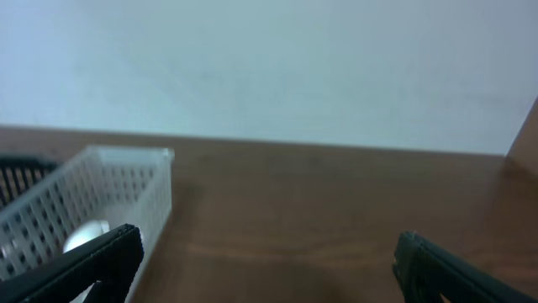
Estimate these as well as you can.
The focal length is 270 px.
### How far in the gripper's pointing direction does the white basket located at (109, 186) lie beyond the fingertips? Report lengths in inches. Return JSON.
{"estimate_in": 10.2}

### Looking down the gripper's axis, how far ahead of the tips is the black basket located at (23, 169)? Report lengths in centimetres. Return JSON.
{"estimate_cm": 22.6}

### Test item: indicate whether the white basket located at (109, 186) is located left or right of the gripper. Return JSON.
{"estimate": "left"}

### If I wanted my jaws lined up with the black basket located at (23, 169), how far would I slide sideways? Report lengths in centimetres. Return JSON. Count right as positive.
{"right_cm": -30.9}

